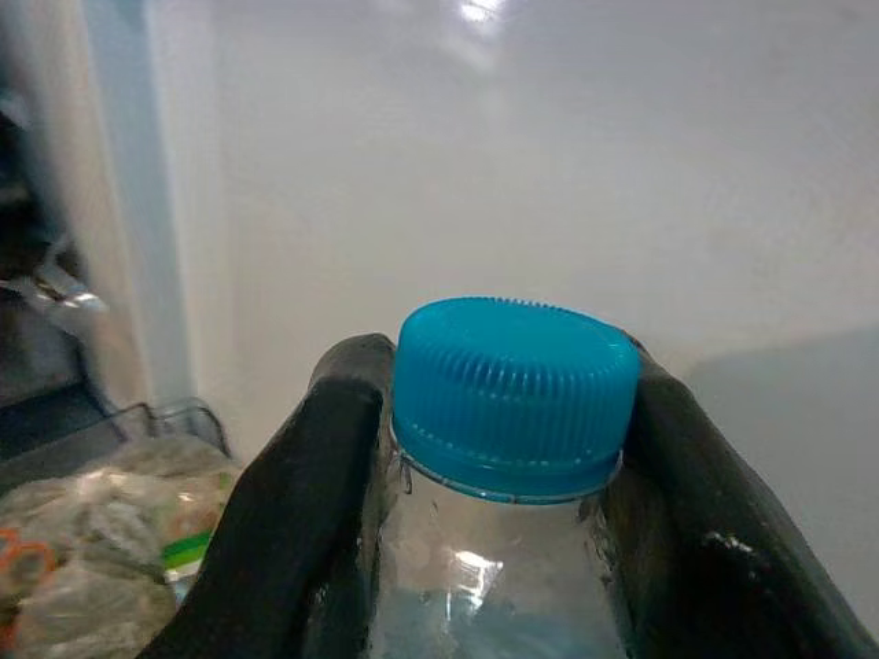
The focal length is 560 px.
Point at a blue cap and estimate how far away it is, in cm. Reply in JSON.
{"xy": [515, 390], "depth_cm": 6.1}
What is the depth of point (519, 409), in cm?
6.1
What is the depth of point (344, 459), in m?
0.062
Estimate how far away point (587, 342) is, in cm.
7.1
